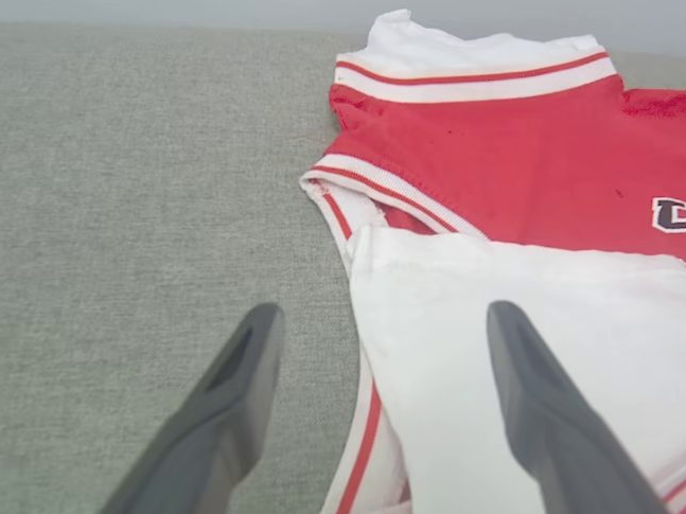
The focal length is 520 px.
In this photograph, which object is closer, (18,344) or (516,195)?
(18,344)

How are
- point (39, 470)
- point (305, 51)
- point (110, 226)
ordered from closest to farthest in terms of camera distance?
point (39, 470) → point (110, 226) → point (305, 51)

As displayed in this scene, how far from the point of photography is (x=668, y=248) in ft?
0.718

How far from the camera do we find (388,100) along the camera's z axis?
26.9cm

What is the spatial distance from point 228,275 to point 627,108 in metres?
0.240

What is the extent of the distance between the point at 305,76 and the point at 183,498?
263 millimetres

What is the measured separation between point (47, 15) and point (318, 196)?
0.434 metres

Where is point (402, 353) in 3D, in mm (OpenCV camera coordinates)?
(21, 34, 181)

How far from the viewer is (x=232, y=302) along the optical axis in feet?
0.646

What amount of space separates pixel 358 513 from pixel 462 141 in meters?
0.179

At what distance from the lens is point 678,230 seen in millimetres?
226

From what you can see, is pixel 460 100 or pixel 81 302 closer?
pixel 81 302

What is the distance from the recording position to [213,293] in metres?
0.199

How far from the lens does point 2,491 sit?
0.512ft

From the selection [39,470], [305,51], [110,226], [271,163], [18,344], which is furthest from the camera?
[305,51]

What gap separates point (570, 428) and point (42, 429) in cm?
16.0

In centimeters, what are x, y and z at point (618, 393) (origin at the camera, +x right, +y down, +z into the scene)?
(9.6, 4.7, 16.9)

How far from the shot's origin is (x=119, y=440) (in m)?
0.165

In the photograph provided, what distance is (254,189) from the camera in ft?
0.769

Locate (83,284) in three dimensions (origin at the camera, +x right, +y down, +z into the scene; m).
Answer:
(-0.094, 0.010, 0.201)

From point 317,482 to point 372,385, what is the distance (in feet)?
0.118

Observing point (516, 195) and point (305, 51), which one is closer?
point (516, 195)

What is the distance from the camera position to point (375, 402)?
17.3cm
